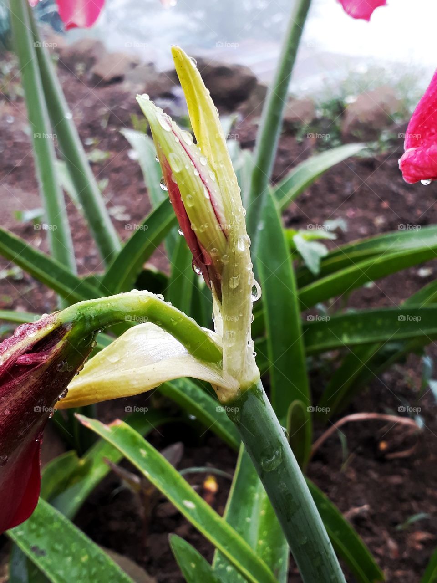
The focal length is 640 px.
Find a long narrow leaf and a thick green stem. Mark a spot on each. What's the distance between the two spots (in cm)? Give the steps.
Long narrow leaf: pixel (281, 316), depth ≈ 53.4 cm
Thick green stem: pixel (76, 155), depth ≈ 55.1 cm
Offset in the image plane ≈ 22.4 cm
Depth offset = 55.1 - 53.4 = 1.7 cm
Distance = √(offset in the image plane² + depth offset²) = √(22.4² + 1.7²) = 22.5 cm
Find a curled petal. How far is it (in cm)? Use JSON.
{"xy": [137, 368], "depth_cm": 29.0}
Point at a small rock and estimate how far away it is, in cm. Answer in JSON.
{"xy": [227, 82], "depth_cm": 114.1}
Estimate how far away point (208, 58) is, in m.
1.16
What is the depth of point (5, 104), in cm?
111.2
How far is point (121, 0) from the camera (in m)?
1.01
